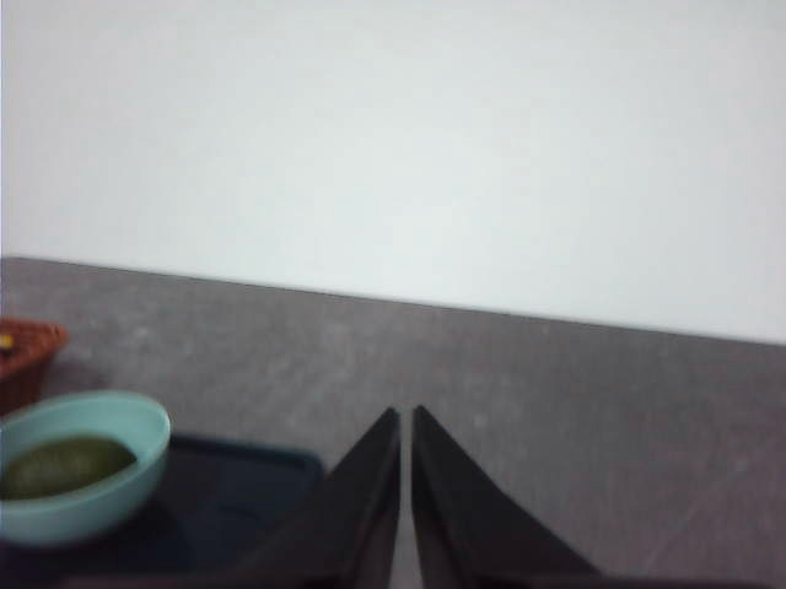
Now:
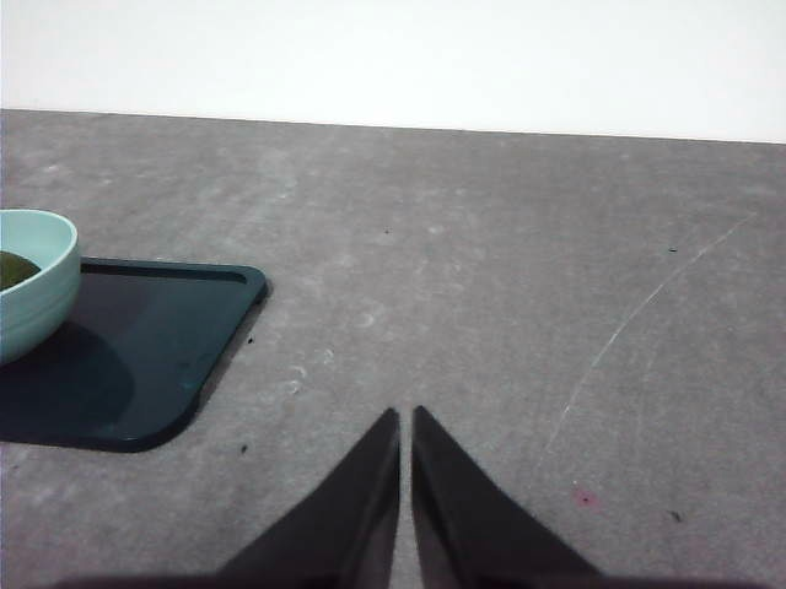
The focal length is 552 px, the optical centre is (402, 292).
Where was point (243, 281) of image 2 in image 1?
[302, 469]
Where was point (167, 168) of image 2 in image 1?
[242, 338]
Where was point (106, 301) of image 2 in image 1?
[181, 478]
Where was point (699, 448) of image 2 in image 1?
out of view
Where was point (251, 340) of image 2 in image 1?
hidden
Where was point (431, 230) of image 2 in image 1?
[477, 421]
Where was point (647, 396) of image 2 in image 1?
out of view
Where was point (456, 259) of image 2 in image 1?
[499, 456]
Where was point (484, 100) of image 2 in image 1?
[528, 289]
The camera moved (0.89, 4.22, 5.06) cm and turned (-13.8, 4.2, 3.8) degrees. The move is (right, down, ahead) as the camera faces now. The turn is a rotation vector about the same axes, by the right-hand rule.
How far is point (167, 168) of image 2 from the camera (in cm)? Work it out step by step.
Match in image 1: (242, 338)
Lens distortion: small
With the camera's turn undone = (242, 338) rotated by (13.8, -4.2, -3.8) degrees = (195, 216)
Parallax in y = 216 - 168 = 48 px
Pixels from centre = 216 - 292 = -76 px
Depth = (focal length * move down - pixels from centre * move ahead) / parallax = (552 * 4.22 - (-76) * 5.06) / 48 = (2329.44 - (-384.56)) / 48 = 2714 / 48 = 56.5 cm
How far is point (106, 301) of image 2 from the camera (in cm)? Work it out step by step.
Match in image 1: (181, 478)
Lens distortion: small
With the camera's turn undone = (181, 478) rotated by (13.8, -4.2, -3.8) degrees = (154, 357)
Parallax in y = 357 - 301 = 56 px
Pixels from centre = 357 - 292 = 65 px
Depth = (focal length * move down - pixels from centre * move ahead) / parallax = (552 * 4.22 - 65 * 5.06) / 56 = (2329.44 - 328.9) / 56 = 2000.54 / 56 = 35.7 cm
